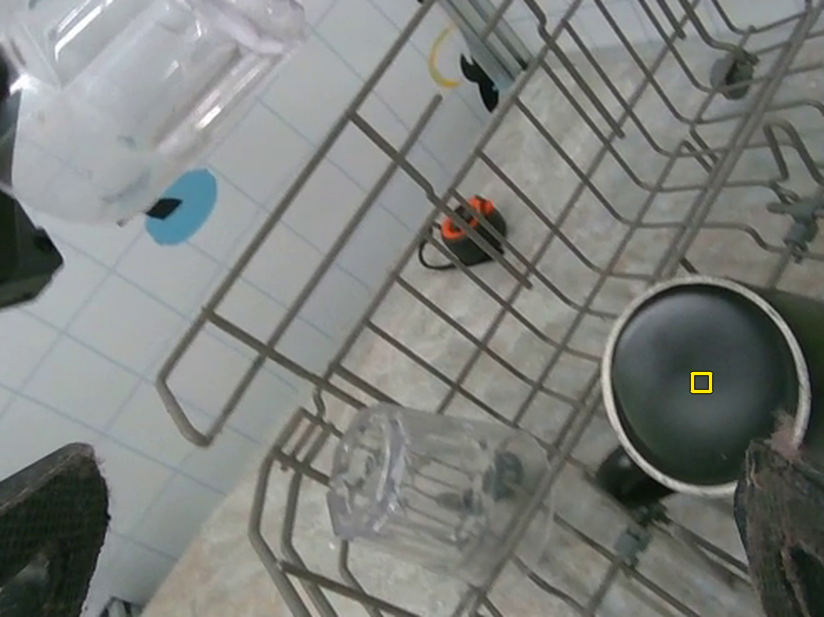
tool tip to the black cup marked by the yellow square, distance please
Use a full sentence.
The separation between the fingertips and the black cup marked by the yellow square measures 7.1 inches.
